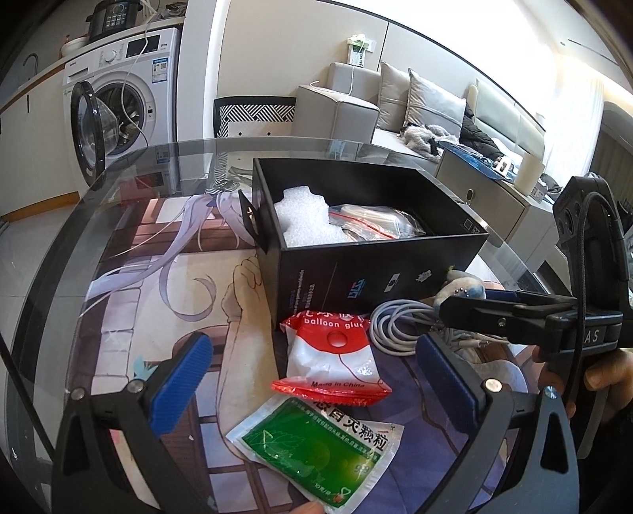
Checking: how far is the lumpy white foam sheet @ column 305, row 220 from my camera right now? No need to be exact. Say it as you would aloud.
Sixteen centimetres

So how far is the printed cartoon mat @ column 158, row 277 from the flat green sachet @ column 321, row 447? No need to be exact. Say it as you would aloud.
Seventeen centimetres

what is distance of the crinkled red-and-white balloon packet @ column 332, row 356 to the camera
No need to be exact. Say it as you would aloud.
Twelve centimetres

